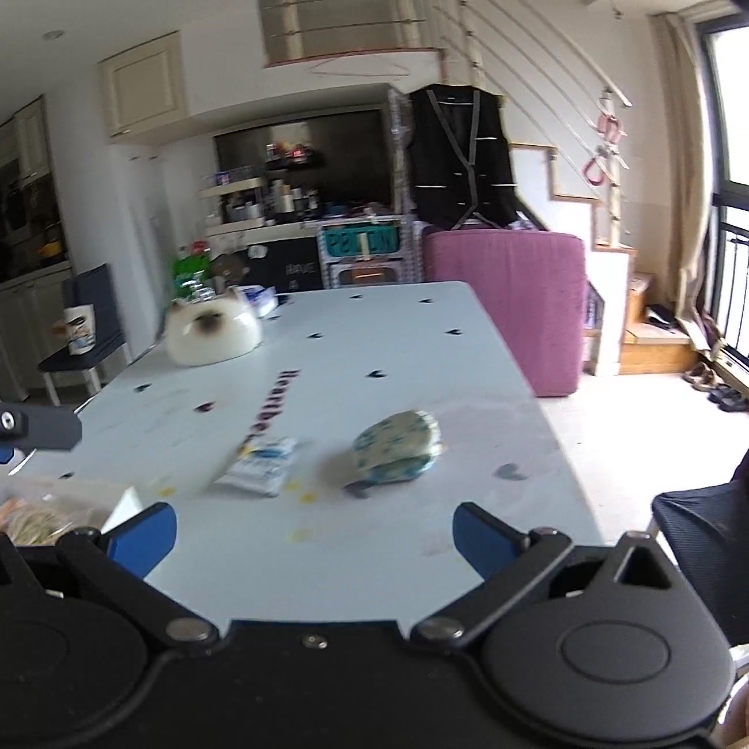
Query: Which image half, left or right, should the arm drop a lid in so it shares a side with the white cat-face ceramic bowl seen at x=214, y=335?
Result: Left.
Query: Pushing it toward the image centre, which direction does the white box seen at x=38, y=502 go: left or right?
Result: Right.
